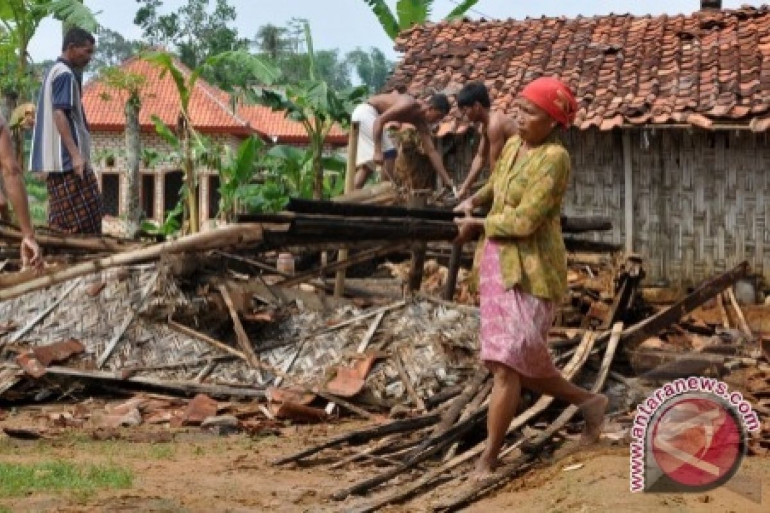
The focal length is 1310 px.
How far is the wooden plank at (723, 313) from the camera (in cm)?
1207.0
